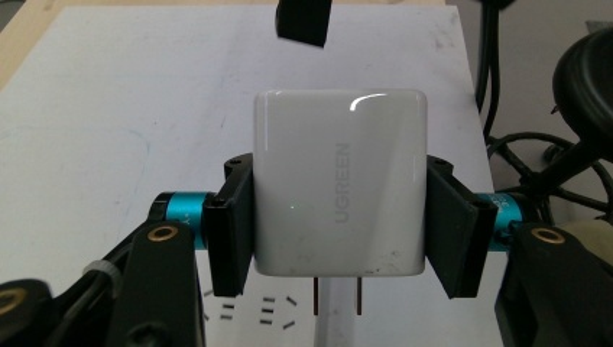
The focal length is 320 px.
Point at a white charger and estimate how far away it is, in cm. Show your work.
Location: (339, 153)
Edges: (339, 90), (339, 275)
Span in pixels = 275 - 90 = 185 px
Actual span ≈ 4.5 cm
Distance = focal length * actual span / span in pixels = 320 * 4.5 / 185 = 7.8 cm
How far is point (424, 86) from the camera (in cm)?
30.4
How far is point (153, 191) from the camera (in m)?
0.271
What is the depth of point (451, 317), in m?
0.210
